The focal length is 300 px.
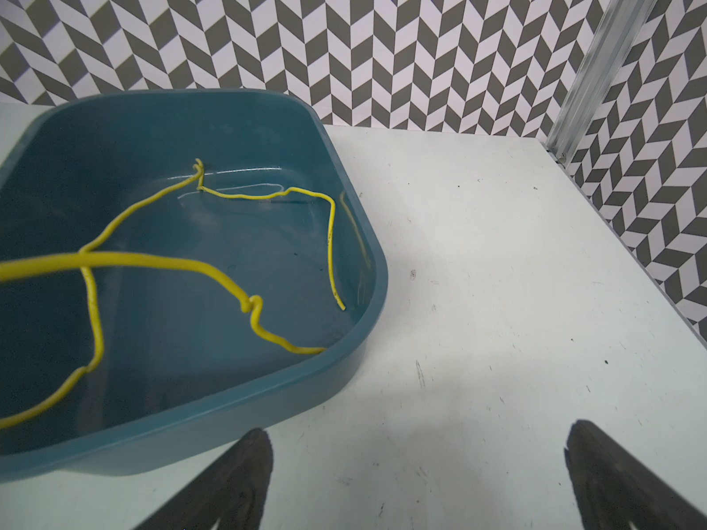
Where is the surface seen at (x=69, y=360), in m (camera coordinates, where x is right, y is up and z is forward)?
(-0.154, -0.050, 0.193)

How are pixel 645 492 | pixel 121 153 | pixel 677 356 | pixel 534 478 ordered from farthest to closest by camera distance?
pixel 121 153 > pixel 677 356 > pixel 534 478 > pixel 645 492

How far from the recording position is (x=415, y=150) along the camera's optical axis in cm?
39.8

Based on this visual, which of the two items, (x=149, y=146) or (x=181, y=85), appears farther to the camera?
(x=181, y=85)

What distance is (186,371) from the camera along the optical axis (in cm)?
20.0

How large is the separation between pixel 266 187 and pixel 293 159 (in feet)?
0.125

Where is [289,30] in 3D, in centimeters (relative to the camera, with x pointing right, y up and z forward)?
(-6.9, 25.4, 36.9)

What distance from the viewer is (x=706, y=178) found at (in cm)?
23.4

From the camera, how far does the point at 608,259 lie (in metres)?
0.263

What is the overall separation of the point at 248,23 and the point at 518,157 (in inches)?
14.39

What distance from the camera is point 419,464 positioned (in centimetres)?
15.4

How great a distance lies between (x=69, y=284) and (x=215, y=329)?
0.083m

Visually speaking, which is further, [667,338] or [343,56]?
[343,56]

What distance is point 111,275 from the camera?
0.244m

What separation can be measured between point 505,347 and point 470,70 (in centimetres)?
35.0

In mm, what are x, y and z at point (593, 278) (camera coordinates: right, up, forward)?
(227, -11, 245)

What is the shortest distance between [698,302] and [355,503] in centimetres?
36.7

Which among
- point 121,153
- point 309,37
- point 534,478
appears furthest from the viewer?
point 309,37

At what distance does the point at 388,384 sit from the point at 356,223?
9.8 centimetres

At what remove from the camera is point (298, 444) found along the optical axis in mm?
167

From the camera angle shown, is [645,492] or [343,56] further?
[343,56]

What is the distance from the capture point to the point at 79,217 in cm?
24.9

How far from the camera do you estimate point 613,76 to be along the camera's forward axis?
0.332m
